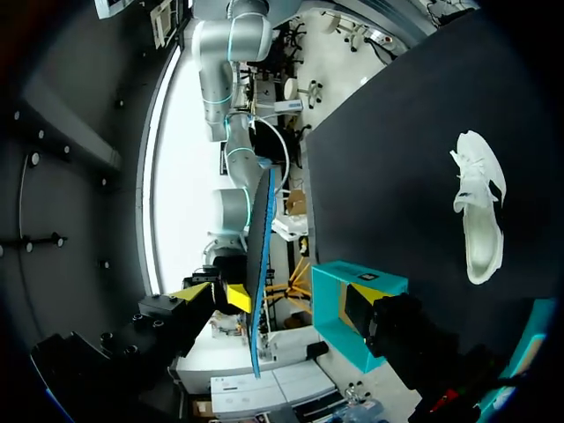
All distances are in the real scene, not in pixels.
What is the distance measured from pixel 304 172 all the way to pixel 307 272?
188.3 centimetres

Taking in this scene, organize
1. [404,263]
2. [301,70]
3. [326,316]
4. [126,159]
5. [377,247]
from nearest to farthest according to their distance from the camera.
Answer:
1. [404,263]
2. [377,247]
3. [326,316]
4. [126,159]
5. [301,70]

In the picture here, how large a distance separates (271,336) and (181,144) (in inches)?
141.00

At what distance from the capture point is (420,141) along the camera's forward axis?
1.161 feet

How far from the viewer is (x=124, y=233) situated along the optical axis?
2175 mm

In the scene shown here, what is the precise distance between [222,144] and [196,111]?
977mm

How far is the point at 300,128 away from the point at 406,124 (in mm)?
2631

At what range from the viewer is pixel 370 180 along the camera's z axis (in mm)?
566

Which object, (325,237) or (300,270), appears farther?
(300,270)

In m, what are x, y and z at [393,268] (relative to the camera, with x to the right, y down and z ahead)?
(0.346, 0.160, 0.479)

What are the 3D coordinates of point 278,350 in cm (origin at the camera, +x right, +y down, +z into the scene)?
(-3.8, 211.1, 237.8)

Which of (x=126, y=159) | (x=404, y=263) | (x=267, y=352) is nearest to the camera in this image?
(x=404, y=263)

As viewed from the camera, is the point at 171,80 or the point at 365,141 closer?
the point at 365,141

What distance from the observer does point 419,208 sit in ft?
1.27

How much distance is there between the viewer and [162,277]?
104.76 inches

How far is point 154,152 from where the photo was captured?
105.73 inches

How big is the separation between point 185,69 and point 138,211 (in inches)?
131.84

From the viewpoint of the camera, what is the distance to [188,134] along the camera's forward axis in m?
2.86

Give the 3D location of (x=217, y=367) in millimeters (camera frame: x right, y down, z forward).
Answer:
(-1104, 2654, 2305)

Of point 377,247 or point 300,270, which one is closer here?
point 377,247

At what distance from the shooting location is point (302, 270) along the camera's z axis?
2.56 meters

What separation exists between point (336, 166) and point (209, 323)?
3428 millimetres

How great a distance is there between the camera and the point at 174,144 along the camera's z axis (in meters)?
2.79
